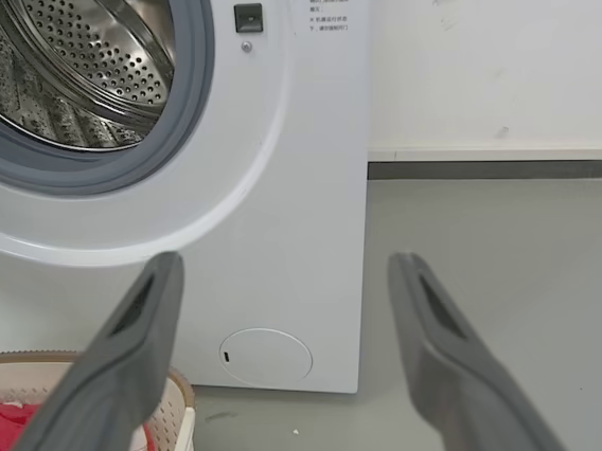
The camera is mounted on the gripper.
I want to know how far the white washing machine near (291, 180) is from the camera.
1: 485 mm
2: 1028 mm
1
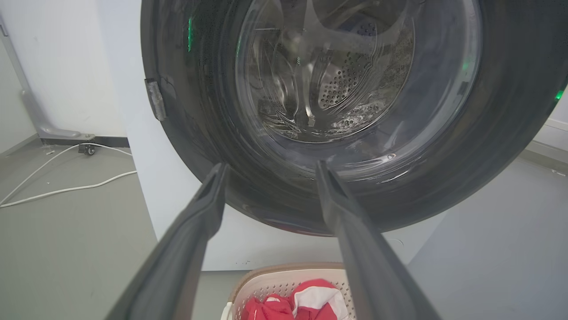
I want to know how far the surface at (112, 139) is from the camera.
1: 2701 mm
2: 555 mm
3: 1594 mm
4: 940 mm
4
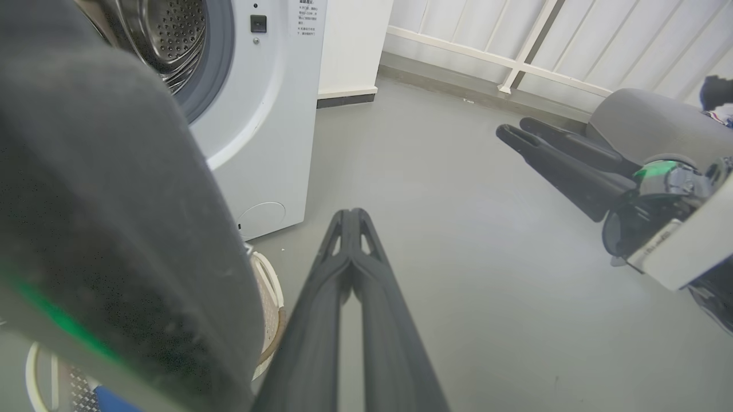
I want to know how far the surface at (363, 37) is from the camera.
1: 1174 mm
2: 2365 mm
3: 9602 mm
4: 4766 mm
1
